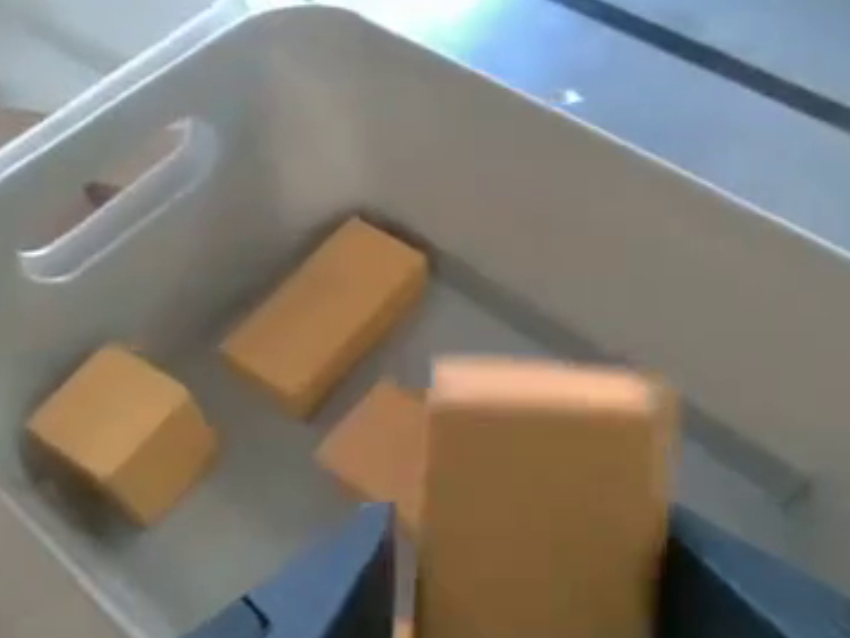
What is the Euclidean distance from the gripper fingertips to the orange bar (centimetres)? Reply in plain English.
The orange bar is located 2.0 centimetres from the end effector's fingertips.
